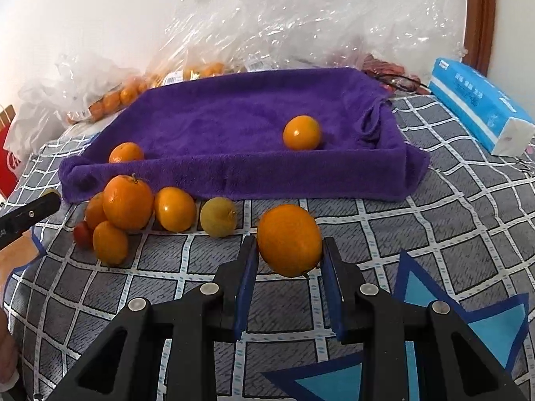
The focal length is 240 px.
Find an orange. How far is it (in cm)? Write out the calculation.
Position in the image: (288, 234)
Opposite edges: (262, 256), (316, 224)
Size in pixels = sqrt((316 - 262)**2 + (256 - 224)**2) = 63 px
Physical size ~ 2.8 cm
Distance from the camera = focal length * physical size / size in pixels = 240 * 2.8 / 63 = 10.7 cm
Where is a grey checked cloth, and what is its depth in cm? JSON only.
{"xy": [495, 230], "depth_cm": 13.5}
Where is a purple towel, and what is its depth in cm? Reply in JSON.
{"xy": [209, 137], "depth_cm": 25.4}
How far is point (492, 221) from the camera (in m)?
0.141
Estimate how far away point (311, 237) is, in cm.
10.0
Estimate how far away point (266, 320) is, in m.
0.117
